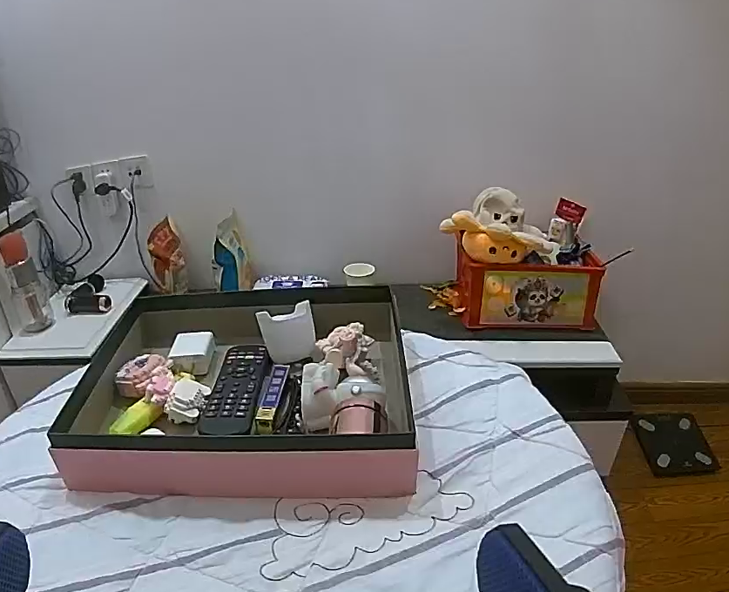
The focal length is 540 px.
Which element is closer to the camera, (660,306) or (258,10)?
(258,10)

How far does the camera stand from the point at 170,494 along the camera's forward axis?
0.37 m

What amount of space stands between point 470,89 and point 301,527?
1131 millimetres

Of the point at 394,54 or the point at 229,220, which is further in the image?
the point at 229,220

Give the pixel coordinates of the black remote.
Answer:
[236,390]

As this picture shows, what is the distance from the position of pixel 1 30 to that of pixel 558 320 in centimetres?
159.7

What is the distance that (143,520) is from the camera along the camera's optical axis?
0.35m

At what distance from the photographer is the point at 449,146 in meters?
1.28

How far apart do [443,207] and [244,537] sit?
1.11 m

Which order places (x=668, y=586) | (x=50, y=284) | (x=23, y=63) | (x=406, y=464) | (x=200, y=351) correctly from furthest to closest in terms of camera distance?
(x=50, y=284) > (x=23, y=63) > (x=668, y=586) > (x=200, y=351) > (x=406, y=464)

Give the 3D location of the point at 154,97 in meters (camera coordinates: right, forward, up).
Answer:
(-0.495, 1.212, 0.516)

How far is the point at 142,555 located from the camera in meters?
0.32

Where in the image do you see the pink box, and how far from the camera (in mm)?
(234,468), 362 mm

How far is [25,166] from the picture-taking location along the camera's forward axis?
126.8 centimetres

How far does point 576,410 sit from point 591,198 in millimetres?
553

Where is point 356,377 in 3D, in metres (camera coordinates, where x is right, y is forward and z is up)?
(-0.006, 0.451, -0.068)

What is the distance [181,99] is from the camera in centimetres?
121.8

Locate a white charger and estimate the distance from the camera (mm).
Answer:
(192, 351), 506 mm

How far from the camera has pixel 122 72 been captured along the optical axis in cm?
117.7

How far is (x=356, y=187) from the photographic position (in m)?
1.32
